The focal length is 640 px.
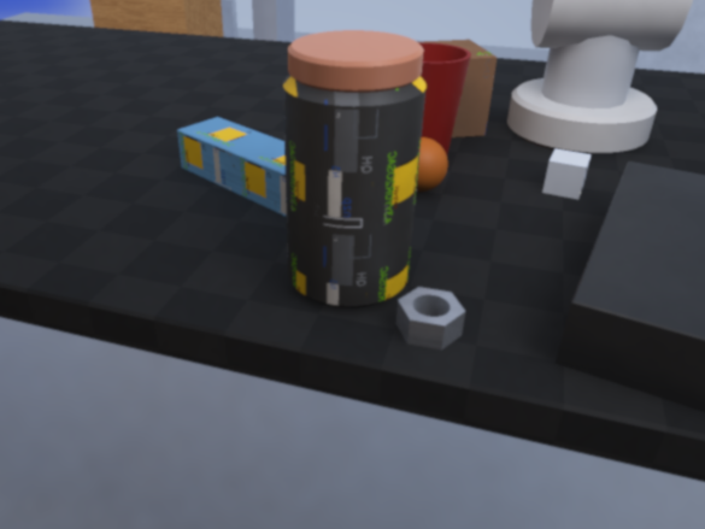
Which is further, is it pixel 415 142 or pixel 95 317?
pixel 95 317

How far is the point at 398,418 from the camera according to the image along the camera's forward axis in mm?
1569

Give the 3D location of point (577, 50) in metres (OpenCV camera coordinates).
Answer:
(0.196, -0.188, 0.569)

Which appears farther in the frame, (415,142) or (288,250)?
(288,250)

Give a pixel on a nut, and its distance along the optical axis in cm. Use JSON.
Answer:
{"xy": [429, 327], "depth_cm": 34.3}

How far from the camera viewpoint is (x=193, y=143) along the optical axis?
51.5 cm

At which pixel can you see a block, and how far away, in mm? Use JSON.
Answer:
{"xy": [567, 174], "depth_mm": 504}

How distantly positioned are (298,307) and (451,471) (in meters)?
1.177

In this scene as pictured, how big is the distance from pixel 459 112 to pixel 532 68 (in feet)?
0.919

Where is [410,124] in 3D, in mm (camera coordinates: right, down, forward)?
(29, -71, 326)

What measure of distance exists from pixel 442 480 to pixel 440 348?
3.819 feet

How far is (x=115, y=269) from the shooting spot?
0.405 meters

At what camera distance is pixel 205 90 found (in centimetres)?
72.5

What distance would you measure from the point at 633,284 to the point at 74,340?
1.720m

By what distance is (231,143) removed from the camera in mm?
498

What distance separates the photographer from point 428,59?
557 mm

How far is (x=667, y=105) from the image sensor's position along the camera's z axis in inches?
27.95

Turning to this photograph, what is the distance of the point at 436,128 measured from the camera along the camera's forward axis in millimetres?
535

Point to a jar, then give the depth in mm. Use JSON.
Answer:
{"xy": [352, 163], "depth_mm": 323}
